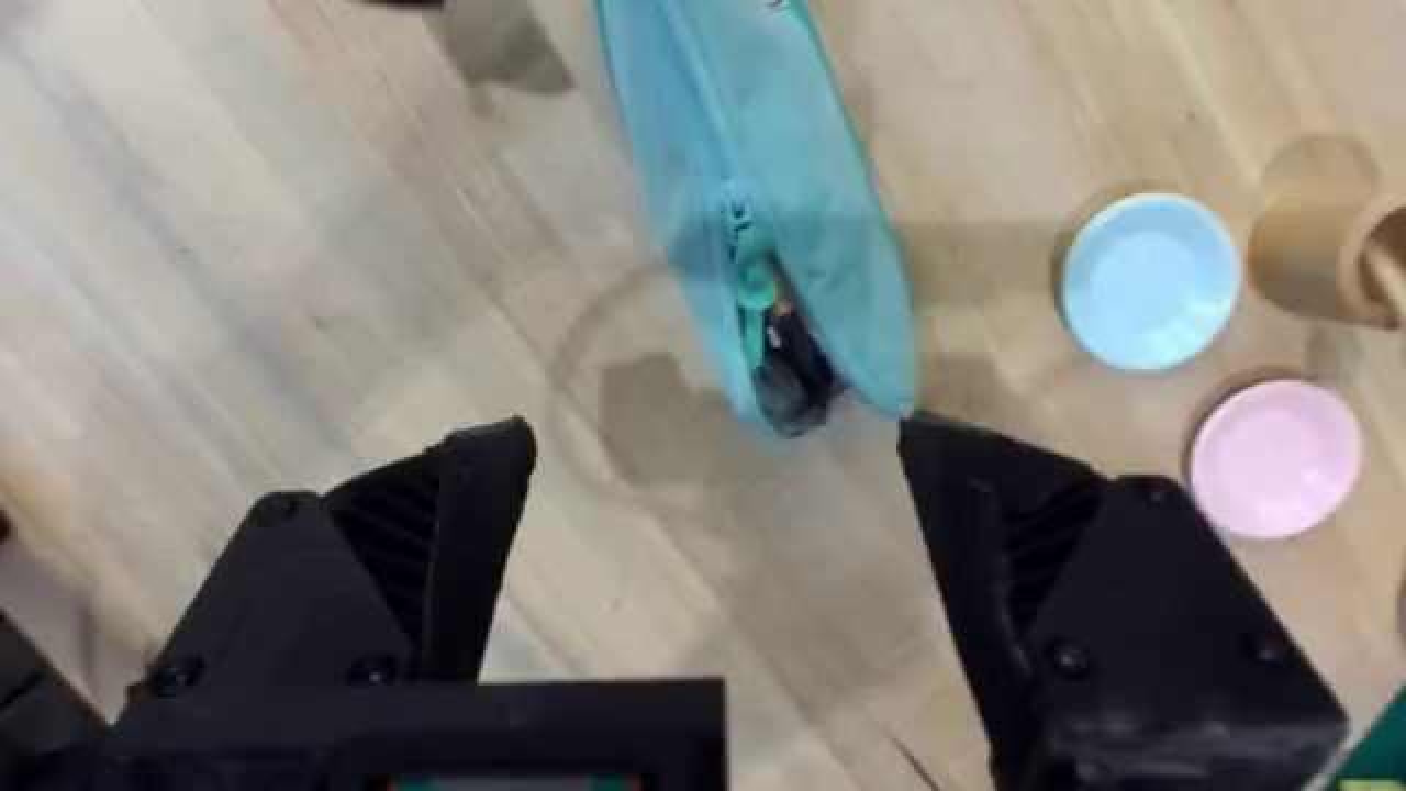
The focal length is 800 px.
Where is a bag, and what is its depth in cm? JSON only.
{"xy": [756, 209], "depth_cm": 28.4}
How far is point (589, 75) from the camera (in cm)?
36.1
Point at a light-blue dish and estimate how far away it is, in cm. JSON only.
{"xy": [1150, 280], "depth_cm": 36.9}
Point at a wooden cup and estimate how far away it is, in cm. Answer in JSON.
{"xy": [1319, 251], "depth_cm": 33.2}
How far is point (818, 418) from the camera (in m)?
0.341
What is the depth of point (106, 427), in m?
0.398
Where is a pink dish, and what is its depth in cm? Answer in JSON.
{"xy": [1273, 458], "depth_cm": 38.7}
